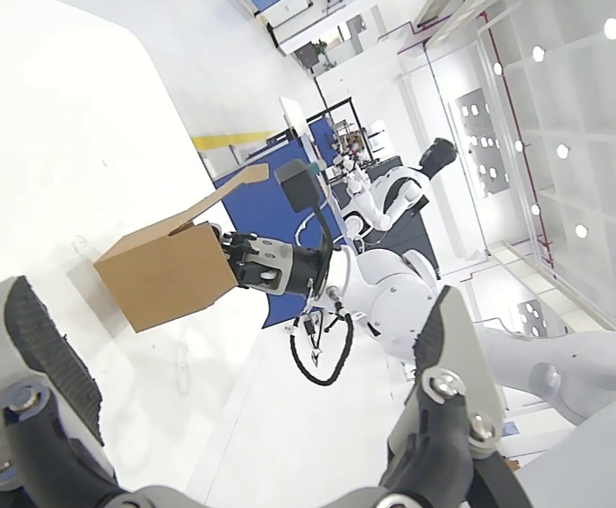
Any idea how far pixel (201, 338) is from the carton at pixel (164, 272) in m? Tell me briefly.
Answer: Estimated: 0.21m.
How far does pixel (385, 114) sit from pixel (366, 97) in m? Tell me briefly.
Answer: Straight line: 0.45m.
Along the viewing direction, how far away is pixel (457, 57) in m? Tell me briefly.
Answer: 6.75m from the camera.
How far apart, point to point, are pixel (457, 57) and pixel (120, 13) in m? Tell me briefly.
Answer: Roughly 6.17m.
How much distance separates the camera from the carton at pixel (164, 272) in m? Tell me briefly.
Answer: 0.34m, roughly.
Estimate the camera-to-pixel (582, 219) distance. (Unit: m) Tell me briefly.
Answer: Somewhere near 5.96m.
